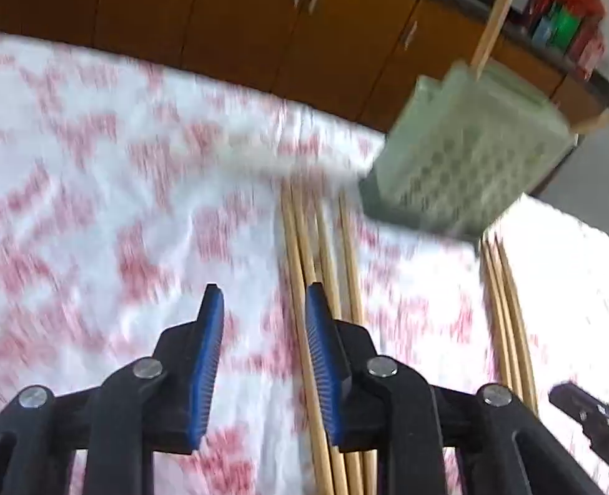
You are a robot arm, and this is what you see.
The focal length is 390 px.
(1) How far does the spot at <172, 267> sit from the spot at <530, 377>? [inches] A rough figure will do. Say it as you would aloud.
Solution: Eleven inches.
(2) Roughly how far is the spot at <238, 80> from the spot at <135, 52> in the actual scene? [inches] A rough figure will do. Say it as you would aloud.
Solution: Seventeen inches.
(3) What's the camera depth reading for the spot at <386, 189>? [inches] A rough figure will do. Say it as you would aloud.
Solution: Eleven inches.
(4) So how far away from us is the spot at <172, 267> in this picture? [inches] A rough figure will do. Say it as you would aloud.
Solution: Eight inches.
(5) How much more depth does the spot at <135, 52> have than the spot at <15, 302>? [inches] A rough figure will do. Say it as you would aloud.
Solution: Forty-three inches.
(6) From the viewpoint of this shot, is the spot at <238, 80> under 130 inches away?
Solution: Yes.
